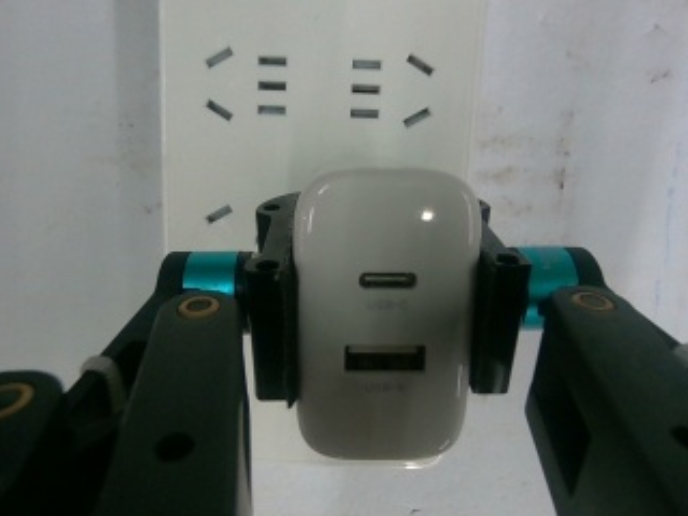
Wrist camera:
* **depth of pixel column 439, row 211:** 8.2 centimetres
* **pixel column 16, row 97 observed depth:** 15.2 centimetres
* **proximity winner pixel column 390, row 433 vs pixel column 39, row 327:** pixel column 390, row 433
* **pixel column 609, row 170 depth beyond pixel column 209, row 123:** 3.3 centimetres
* **Euclidean distance pixel column 439, row 211 to pixel column 16, row 97:** 15.2 centimetres
* **dist pixel column 209, row 123 to pixel column 609, row 170:** 13.1 centimetres
